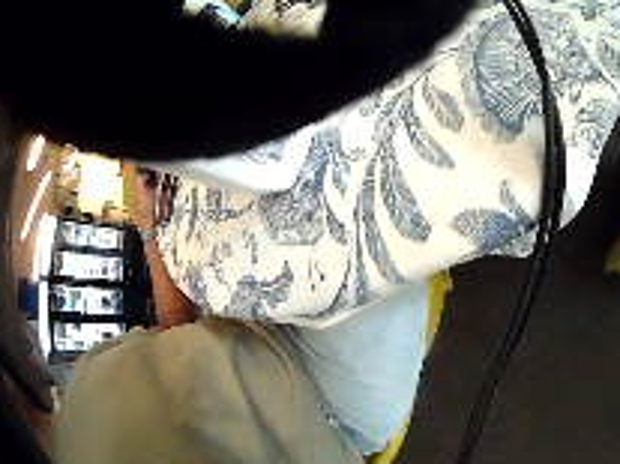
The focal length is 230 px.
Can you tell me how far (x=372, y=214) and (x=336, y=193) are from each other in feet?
0.092

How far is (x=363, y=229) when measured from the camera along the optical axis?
4.85 inches

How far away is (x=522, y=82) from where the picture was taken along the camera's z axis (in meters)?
0.068

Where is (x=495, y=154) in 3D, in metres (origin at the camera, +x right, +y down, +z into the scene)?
(0.084, -0.039, 0.080)

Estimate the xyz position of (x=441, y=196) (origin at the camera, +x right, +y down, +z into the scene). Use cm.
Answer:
(6.3, -1.9, 9.7)

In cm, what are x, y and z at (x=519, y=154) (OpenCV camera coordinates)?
(9.3, -3.9, 7.2)

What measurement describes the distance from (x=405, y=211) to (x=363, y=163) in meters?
0.040

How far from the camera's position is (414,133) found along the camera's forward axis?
4.23 inches

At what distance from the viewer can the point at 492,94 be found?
0.260 feet

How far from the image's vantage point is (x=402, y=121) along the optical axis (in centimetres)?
11.3

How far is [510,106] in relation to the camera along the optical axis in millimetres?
74

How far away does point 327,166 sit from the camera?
0.144 metres

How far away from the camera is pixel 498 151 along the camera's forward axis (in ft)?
0.258

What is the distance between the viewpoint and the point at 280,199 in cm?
16.5

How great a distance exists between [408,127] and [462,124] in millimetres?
29
